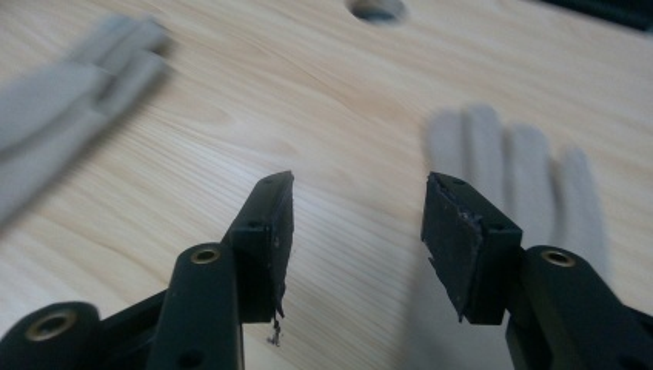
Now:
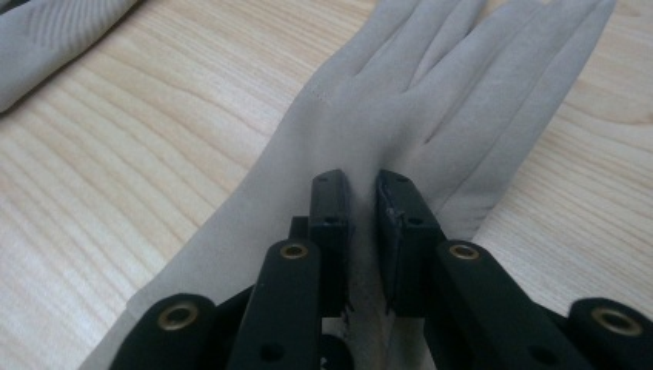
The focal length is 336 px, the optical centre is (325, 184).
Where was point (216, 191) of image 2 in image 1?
hidden
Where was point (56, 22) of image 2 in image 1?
out of view
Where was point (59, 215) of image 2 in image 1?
out of view
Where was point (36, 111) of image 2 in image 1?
out of view
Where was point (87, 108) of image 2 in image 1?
[18, 269]
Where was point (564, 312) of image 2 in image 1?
out of view
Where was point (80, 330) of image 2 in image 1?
out of view
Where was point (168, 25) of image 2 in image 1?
[98, 182]
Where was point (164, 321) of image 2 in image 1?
on the gripper
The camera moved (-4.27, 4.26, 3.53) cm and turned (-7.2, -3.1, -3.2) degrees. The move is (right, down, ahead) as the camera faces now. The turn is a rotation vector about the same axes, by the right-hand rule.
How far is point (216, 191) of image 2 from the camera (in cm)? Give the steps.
Same point in image 1: hidden, so can't triangulate
Depth ~ 12.0 cm
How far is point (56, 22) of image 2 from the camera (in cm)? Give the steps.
Same point in image 1: out of view, so can't triangulate
Depth ~ 15.2 cm
